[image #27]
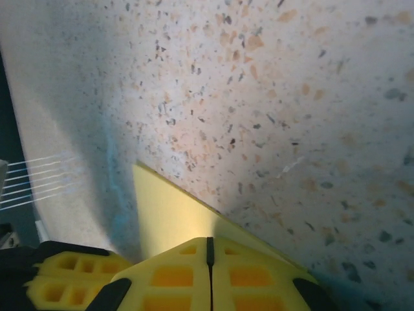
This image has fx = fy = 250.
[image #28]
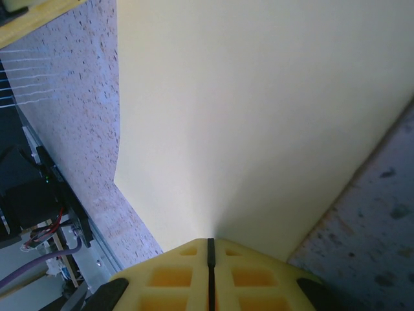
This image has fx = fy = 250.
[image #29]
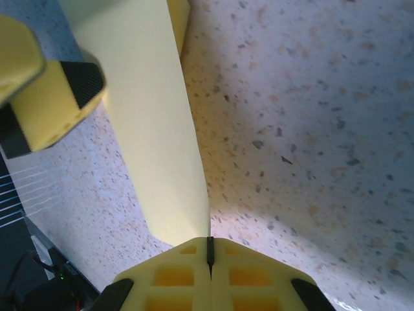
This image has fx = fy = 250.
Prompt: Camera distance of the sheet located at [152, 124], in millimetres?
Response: 131 millimeters.

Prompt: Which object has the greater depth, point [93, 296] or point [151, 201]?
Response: Point [93, 296].

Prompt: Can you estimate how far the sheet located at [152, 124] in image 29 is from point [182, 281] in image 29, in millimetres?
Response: 82 millimeters.

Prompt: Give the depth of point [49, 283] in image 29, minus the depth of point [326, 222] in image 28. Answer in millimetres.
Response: 327 millimeters.

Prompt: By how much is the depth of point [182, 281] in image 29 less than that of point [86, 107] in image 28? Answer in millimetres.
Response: 91 millimeters.

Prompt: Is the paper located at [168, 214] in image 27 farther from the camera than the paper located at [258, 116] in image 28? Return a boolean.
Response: True

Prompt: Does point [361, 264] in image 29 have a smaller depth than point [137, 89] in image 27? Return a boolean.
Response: True

